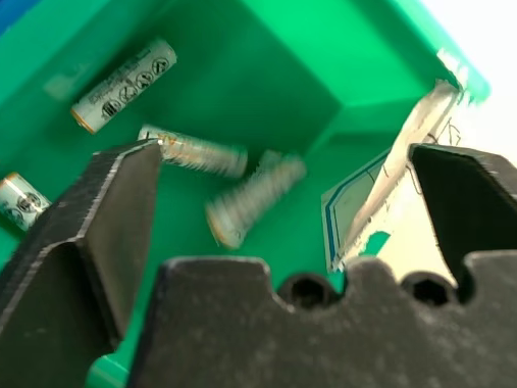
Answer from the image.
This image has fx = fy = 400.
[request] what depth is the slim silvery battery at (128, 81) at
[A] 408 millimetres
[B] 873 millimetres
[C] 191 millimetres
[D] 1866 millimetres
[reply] [C]
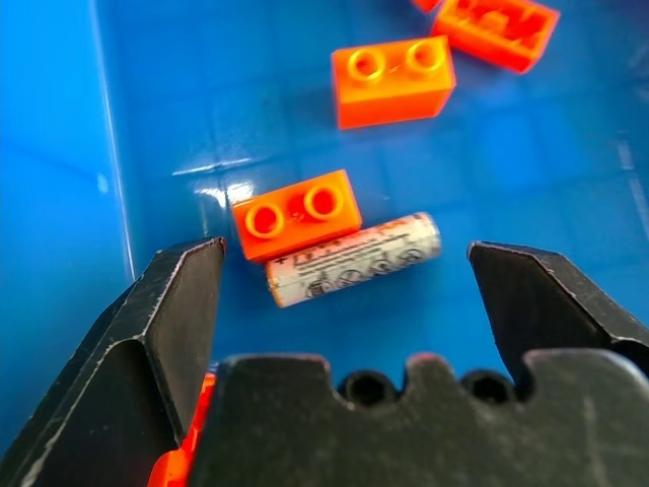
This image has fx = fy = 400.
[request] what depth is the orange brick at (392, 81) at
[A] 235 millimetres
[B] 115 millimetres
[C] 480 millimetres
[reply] [B]
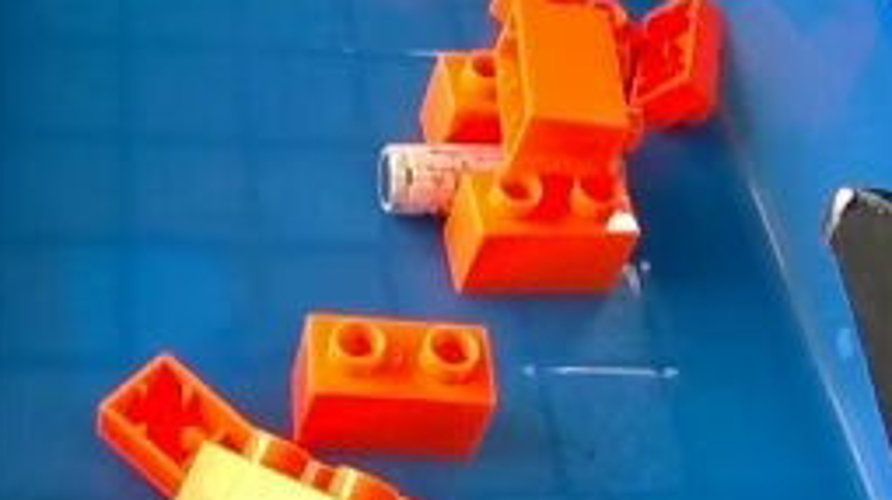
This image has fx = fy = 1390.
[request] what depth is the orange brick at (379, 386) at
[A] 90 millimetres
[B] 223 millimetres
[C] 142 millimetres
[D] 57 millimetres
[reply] [B]
